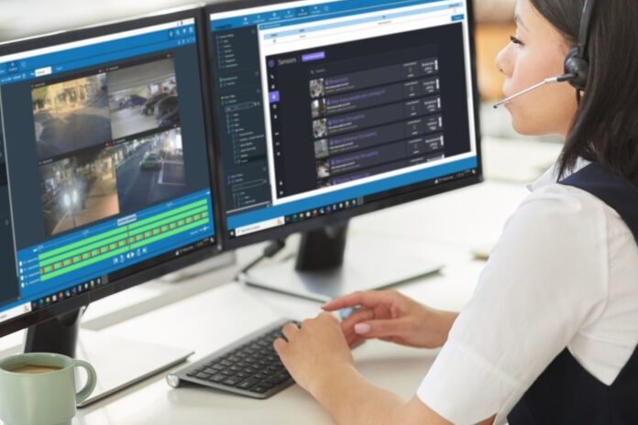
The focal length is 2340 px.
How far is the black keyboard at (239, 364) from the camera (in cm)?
286.7
